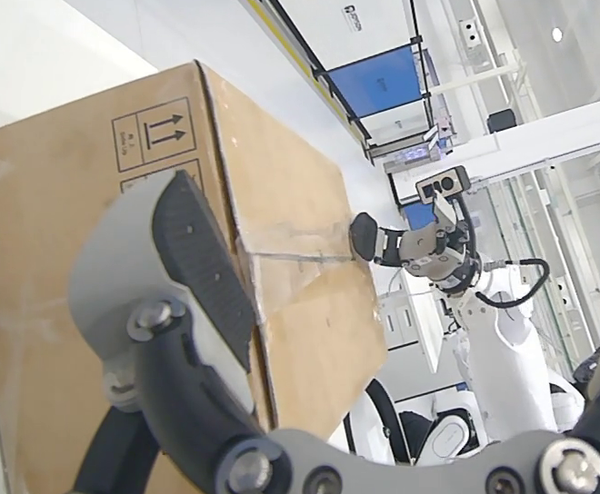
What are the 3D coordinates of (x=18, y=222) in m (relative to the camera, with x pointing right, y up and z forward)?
(-0.171, 0.017, 0.309)

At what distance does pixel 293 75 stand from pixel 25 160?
3.75m

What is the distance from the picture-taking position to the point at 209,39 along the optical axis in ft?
7.61

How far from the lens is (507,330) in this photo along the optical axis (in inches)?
20.88

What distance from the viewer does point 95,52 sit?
451mm

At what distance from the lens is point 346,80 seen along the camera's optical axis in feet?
15.32

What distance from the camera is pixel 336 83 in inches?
184.67

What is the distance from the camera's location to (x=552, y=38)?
25.379ft

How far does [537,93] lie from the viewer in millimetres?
7892

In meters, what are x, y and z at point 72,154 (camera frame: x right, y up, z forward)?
(-0.141, 0.059, 0.304)

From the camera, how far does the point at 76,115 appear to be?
0.30 m

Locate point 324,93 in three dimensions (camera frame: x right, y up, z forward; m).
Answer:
(0.235, 1.701, 4.769)

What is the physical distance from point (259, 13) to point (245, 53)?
27.21 inches

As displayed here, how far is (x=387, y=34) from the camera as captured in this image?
12.650ft
